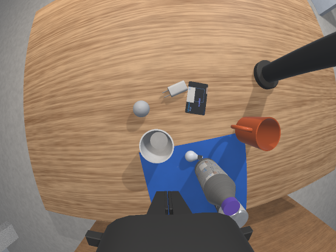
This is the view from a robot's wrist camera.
Q: Along the optical axis, what's the offset from the bottle at pixel (217, 186) to the ball at pixel (141, 109)? No need to be exact. Use a full sentence.
A: Depth-wise, the ball at pixel (141, 109) exceeds the bottle at pixel (217, 186) by 103 millimetres.
Q: Depth estimate for the plug at pixel (177, 89), please. No need to be exact. Use a full sentence.
A: In camera coordinates, the plug at pixel (177, 89) has a depth of 374 millimetres.
Q: Let me know whether the card at pixel (196, 98) is farther from the camera than 300 millimetres. True or false?
A: true
Q: Checking: how far is point (103, 132) from my camera right now? No need to be exact. Tell me briefly.
A: The z-distance from the camera to point (103, 132) is 402 millimetres.
Q: What's the z-distance of the mug at pixel (264, 132) from the camera? No need to be exact. Use a full sentence.
A: In camera coordinates, the mug at pixel (264, 132) has a depth of 353 millimetres.
